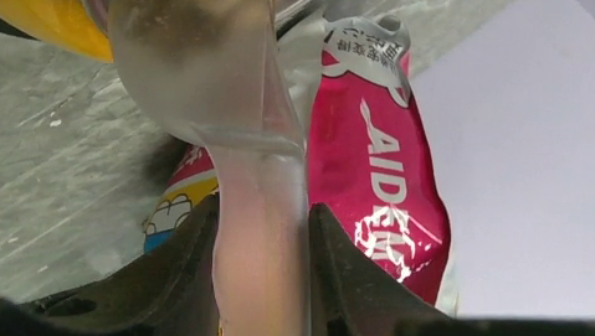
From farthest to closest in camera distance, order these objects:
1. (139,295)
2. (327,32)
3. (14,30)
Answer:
1. (327,32)
2. (14,30)
3. (139,295)

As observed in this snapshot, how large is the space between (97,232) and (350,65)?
0.286 metres

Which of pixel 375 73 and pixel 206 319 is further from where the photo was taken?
pixel 375 73

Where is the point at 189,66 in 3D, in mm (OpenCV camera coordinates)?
(-25, -23, 121)

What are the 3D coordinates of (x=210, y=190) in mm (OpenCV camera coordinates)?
(-56, 14, 344)

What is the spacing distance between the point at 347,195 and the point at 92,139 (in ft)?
0.515

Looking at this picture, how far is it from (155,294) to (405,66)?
1.072ft

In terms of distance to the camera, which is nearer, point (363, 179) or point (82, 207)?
point (363, 179)

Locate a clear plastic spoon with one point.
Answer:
(251, 156)

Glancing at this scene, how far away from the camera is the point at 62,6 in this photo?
14.3 centimetres

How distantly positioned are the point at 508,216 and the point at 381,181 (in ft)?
1.804

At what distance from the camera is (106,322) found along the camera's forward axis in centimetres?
6.6

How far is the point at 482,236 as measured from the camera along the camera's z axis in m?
0.818

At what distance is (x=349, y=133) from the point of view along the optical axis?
0.331 meters

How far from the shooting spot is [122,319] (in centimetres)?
6.9

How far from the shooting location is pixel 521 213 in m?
0.804

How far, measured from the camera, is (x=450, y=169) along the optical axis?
0.830 metres

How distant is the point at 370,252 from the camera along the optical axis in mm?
329
